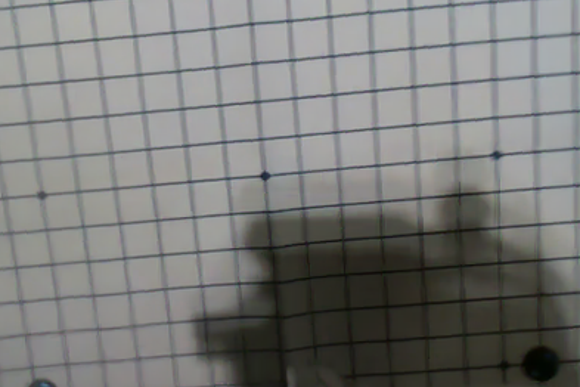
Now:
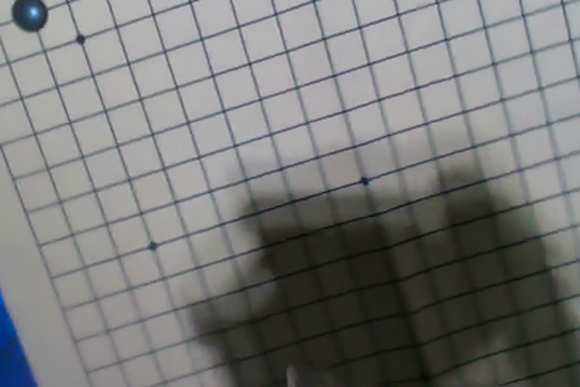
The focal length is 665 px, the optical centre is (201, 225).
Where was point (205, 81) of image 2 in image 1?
[126, 41]
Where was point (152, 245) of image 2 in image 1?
[42, 195]
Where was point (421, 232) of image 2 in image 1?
[309, 241]
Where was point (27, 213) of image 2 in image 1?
out of view
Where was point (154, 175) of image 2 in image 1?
[56, 123]
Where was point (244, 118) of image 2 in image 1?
[157, 87]
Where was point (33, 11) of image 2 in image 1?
out of view
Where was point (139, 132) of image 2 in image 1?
[50, 77]
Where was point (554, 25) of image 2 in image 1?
[480, 64]
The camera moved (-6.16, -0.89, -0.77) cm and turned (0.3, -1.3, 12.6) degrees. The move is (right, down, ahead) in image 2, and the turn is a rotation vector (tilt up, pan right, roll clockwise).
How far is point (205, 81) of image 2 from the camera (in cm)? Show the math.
In image 1: (126, 41)
Lens distortion: small
With the camera's turn undone = (126, 41) rotated by (-0.3, 1.3, -12.6) degrees = (103, 64)
Disparity in x = 103 − 205 = -102 px
Pixels from centre = 103 − 201 = -98 px
Depth = (focal length × move right − pixels from centre × move ahead) / disparity = (665 × (-6.16) − (-98) × (-0.77)) / (-102) = (-4096.4 − 75.46) / (-102) = -4171.86 / (-102) = 40.9 cm
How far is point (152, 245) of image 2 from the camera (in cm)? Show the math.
In image 1: (42, 195)
Lens distortion: small
With the camera's turn undone = (42, 195) rotated by (-0.3, 1.3, -12.6) degrees = (55, 232)
Disparity in x = 55 − 152 = -97 px
Pixels from centre = 55 − 201 = -146 px
Depth = (focal length × move right − pixels from centre × move ahead) / disparity = (665 × (-6.16) − (-146) × (-0.77)) / (-97) = (-4096.4 − 112.42) / (-97) = -4208.82 / (-97) = 43.4 cm
